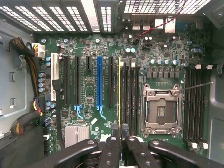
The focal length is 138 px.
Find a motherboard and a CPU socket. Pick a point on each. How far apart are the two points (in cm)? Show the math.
Motherboard: at (91, 105), depth ≈ 26.2 cm
CPU socket: at (161, 108), depth ≈ 25.9 cm
Offset across the image ≈ 13.3 cm
Depth offset = 26.2 − 25.9 = 0.3 cm
Straight-line distance = √(offset across the image² + depth offset²) = √(13.3² + 0.3²) = 13.3 cm
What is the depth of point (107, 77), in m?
0.259
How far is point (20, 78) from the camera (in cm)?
21.9
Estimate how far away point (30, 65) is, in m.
0.237
